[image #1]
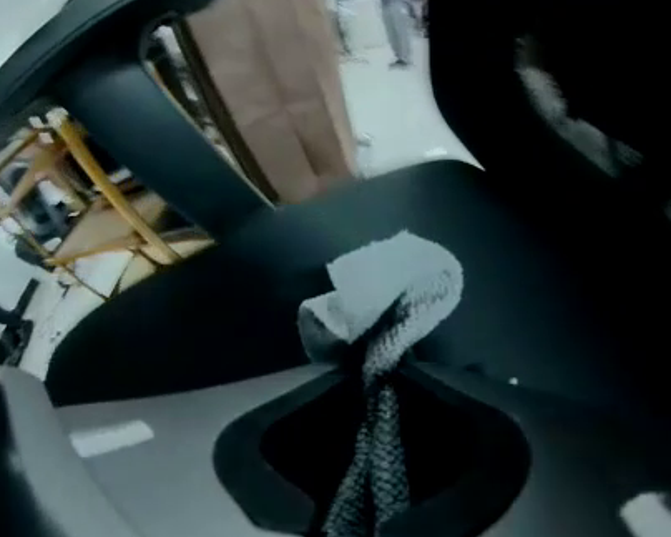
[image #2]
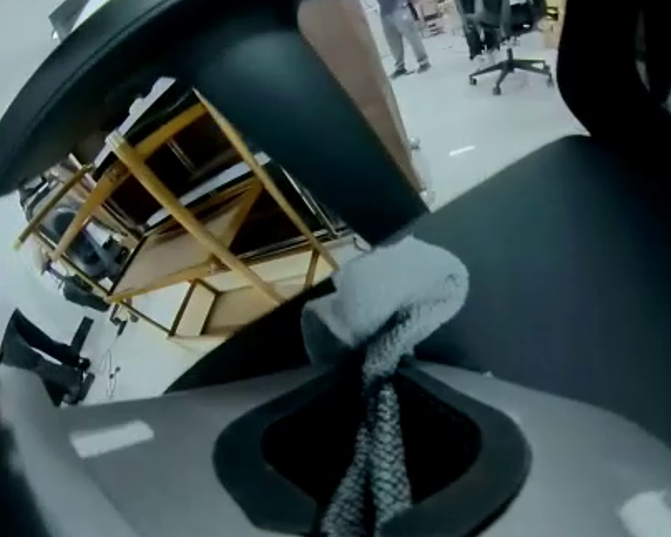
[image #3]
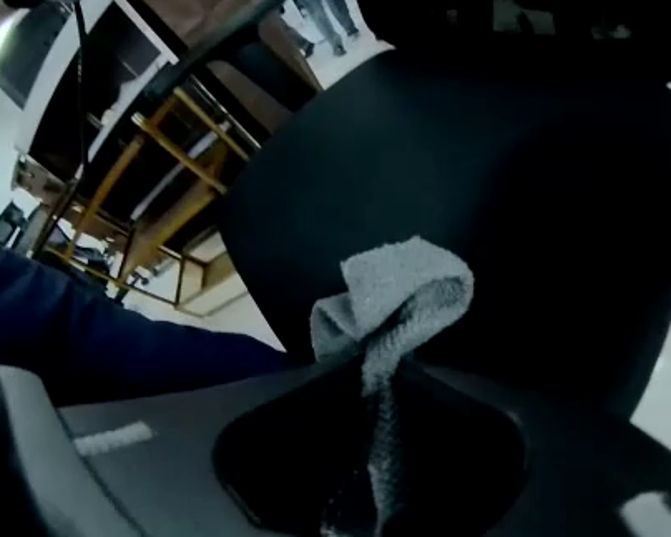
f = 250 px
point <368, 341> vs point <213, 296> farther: point <213, 296>
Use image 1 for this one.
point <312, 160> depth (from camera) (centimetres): 64.3
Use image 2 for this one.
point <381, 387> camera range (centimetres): 10.3
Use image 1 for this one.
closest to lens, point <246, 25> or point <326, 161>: point <246, 25>
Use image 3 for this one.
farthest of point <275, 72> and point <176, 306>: point <176, 306>
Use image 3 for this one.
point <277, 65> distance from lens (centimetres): 64.4
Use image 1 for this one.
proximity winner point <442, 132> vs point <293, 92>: point <293, 92>
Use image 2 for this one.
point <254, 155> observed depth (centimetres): 58.4
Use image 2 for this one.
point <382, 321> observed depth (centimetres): 10.6
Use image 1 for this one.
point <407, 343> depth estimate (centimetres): 10.3
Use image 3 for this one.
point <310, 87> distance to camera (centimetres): 73.4
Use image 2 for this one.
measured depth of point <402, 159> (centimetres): 58.4
